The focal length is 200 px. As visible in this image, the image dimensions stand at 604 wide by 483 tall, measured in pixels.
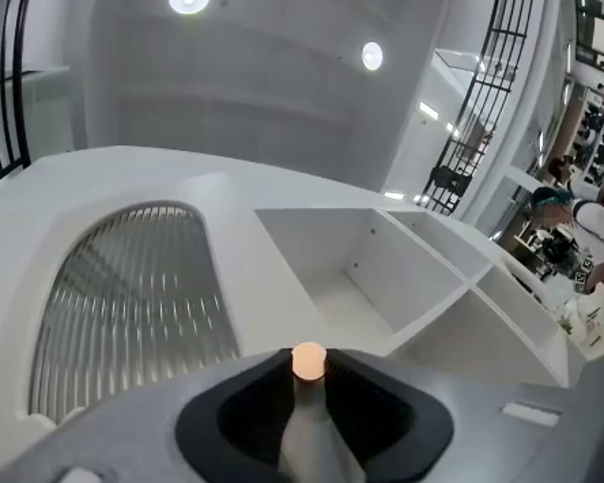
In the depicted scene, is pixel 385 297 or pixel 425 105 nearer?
pixel 385 297

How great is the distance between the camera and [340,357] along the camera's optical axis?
3.60 inches

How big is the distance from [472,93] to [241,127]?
497.7cm

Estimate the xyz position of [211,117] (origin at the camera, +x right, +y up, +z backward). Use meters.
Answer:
(-1.757, 2.415, -3.516)

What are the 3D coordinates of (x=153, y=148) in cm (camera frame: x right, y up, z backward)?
(-127.5, 80.3, -147.8)

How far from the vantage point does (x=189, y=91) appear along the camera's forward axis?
121.23 inches

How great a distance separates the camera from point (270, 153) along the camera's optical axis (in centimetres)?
436.6

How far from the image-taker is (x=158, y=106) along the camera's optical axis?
2969 millimetres

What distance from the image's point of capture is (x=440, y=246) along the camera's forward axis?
0.654 m

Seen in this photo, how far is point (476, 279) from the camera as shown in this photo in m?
0.382

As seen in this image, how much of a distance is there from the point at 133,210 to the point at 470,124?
5393mm

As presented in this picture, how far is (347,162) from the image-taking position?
204.51 inches

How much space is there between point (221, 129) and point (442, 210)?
499.9 centimetres

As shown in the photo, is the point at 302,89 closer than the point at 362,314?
No

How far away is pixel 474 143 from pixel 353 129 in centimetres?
279.3

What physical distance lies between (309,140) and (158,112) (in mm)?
3184

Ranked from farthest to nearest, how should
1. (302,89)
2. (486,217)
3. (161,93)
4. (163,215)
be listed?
(302,89) → (486,217) → (161,93) → (163,215)

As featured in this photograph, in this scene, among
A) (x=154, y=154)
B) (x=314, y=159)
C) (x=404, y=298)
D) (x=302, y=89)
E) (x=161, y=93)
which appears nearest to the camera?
(x=404, y=298)

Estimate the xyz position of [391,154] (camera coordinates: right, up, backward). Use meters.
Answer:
(2.281, 2.275, -4.855)

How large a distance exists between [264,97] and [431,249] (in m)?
4.492

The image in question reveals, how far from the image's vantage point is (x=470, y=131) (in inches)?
130.58

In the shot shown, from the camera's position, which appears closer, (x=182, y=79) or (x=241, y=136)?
(x=182, y=79)

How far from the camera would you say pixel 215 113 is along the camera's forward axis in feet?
11.515
